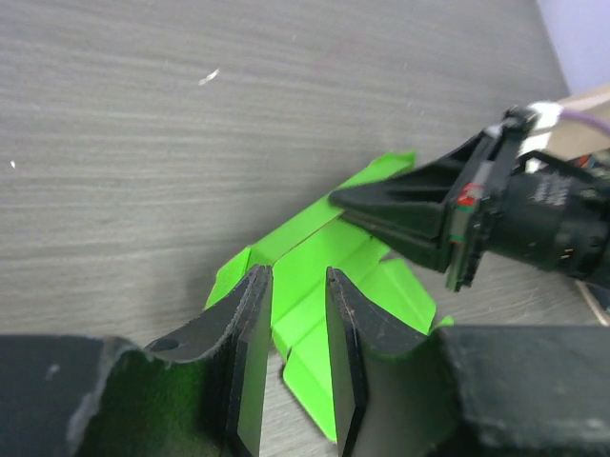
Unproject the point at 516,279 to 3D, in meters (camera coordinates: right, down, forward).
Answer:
(0.247, 0.057, 0.436)

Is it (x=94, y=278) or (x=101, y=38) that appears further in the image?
(x=101, y=38)

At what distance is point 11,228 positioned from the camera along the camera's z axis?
220 millimetres

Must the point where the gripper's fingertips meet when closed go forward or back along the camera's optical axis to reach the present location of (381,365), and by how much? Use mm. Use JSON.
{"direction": "back", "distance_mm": 103}

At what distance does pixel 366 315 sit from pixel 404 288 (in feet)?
0.832

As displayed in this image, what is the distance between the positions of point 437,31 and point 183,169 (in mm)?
420

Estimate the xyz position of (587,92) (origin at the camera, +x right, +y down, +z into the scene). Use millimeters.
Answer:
(367, -180, 482)

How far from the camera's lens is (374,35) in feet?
1.440

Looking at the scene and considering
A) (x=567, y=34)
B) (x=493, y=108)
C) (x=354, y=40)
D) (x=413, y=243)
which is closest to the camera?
(x=413, y=243)

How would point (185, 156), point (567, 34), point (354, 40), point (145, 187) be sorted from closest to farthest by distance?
point (145, 187)
point (185, 156)
point (354, 40)
point (567, 34)

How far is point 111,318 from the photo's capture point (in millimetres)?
231

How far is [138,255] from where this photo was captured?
24.9cm

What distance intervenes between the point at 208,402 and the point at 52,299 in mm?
215

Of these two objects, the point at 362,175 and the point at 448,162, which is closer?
the point at 448,162

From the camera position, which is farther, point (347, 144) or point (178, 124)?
point (347, 144)

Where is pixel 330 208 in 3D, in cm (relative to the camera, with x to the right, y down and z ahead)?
(1.6, -1.5, 25.3)

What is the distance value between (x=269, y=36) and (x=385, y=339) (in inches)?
14.04

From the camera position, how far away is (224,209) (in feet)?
0.944

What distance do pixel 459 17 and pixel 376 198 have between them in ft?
1.521

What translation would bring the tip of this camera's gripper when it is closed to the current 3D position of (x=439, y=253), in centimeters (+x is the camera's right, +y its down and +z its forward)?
(8.4, -0.4, 7.7)

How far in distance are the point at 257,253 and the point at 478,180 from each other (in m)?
0.134

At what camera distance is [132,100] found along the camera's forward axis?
27.7cm

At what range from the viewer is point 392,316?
0.304 ft

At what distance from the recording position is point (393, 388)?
5.1 centimetres

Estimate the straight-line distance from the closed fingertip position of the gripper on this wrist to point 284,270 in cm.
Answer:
12.1

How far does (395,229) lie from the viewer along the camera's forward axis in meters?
0.239

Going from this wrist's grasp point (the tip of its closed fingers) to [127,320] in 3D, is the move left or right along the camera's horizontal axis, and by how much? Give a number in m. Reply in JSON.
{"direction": "left", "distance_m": 0.110}
